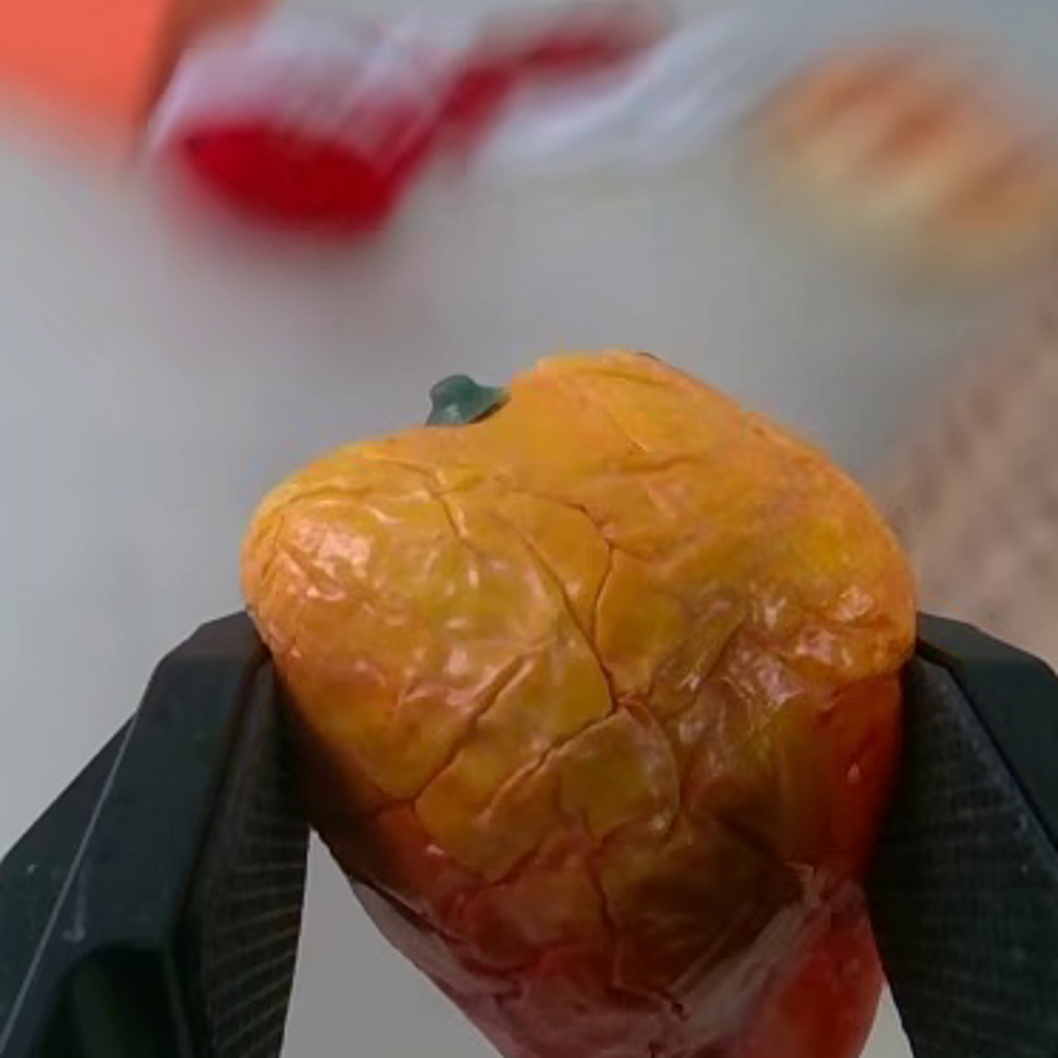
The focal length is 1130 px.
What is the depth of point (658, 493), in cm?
8.1
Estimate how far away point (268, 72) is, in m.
0.265
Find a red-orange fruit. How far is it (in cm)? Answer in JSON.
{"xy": [598, 723], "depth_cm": 7.4}
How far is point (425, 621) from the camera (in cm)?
7.8
